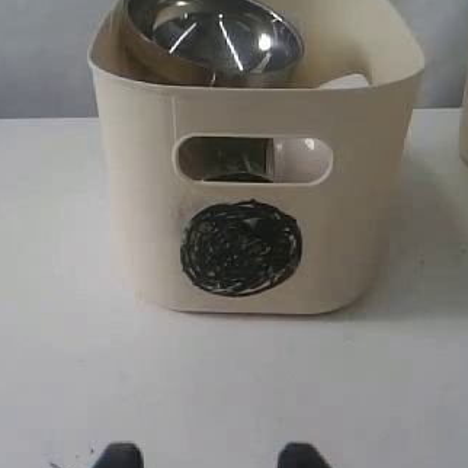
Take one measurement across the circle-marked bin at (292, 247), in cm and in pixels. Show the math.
True size ≈ 15.5 cm
Opposite edges: (105, 150), (401, 150)
Size in pixels = 401 - 105 = 296 px
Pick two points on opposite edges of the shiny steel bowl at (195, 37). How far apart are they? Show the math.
True size ≈ 12.1 cm
Opposite edges: (121, 32), (301, 40)
Size in pixels = sqrt((301 - 121)^2 + (40 - 32)^2) = 180 px
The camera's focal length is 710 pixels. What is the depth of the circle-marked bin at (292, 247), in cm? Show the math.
Depth = focal length * true size / size in pixels = 710 * 15.5 / 296 = 37.2 cm
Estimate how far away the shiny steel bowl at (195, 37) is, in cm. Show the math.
Depth = focal length * true size / size in pixels = 710 * 12.1 / 180 = 47.7 cm
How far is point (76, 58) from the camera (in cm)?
71.1
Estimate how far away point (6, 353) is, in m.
0.402
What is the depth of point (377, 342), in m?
0.412
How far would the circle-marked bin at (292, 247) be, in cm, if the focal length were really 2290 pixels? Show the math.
Depth = focal length * true size / size in pixels = 2290 * 15.5 / 296 = 119.9 cm
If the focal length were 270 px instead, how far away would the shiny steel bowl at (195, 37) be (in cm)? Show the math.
Depth = focal length * true size / size in pixels = 270 * 12.1 / 180 = 18.1 cm
